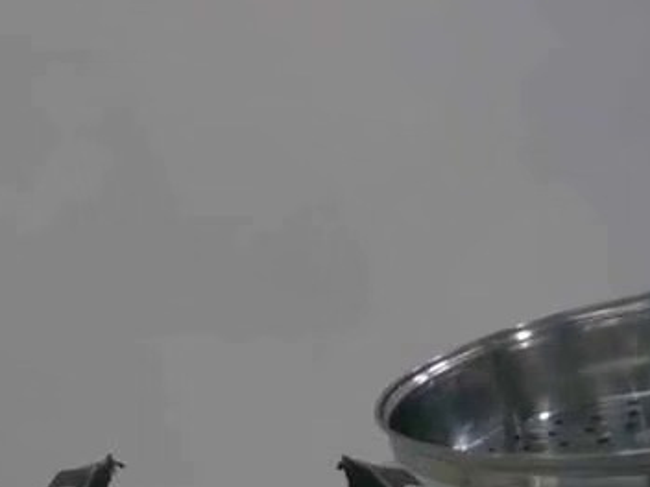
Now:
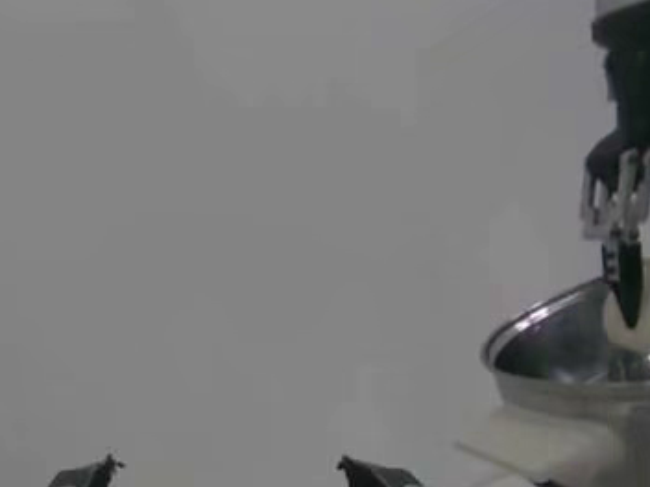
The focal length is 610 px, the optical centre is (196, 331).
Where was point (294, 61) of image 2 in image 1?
[228, 88]
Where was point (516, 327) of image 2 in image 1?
[415, 379]
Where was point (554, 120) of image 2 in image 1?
[484, 165]
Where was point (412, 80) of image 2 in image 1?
[346, 115]
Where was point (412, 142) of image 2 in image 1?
[343, 178]
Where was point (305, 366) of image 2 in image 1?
[226, 397]
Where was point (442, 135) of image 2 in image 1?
[373, 172]
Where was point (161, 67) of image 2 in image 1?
[92, 83]
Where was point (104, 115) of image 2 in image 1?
[30, 128]
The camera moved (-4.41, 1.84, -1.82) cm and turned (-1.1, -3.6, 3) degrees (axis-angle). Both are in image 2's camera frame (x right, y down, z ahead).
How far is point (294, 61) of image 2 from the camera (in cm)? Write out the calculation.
Same point in image 1: (228, 88)
Lens distortion: small
With the camera's turn undone = (228, 88) rotated by (1.1, 3.6, -3) degrees = (254, 71)
Disparity in x = 254 - 294 = -40 px
Pixels from centre = 254 - 196 = 58 px
Depth = (focal length * move right - pixels from centre * move ahead) / disparity = (610 * (-4.41) - 58 * (-1.82)) / (-40) = (-2690.1 - (-105.56)) / (-40) = -2584.54 / (-40) = 64.6 cm
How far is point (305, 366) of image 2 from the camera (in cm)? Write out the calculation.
Same point in image 1: (226, 397)
Lens distortion: small
With the camera's turn undone = (226, 397) rotated by (1.1, 3.6, -3) degrees = (268, 383)
Disparity in x = 268 - 305 = -37 px
Pixels from centre = 268 - 196 = 72 px
Depth = (focal length * move right - pixels from centre * move ahead) / disparity = (610 * (-4.41) - 72 * (-1.82)) / (-37) = (-2690.1 - (-131.04)) / (-37) = -2559.06 / (-37) = 69.2 cm
